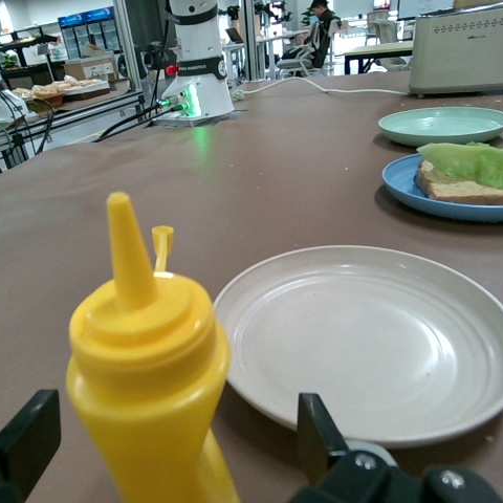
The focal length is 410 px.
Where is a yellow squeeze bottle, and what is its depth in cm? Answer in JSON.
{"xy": [149, 362], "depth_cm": 9.7}
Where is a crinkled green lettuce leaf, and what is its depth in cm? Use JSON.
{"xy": [501, 168], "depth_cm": 44.6}
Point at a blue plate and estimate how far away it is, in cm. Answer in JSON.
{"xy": [400, 172], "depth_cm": 53.3}
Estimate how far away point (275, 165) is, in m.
0.675
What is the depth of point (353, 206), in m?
0.491
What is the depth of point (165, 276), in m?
0.112
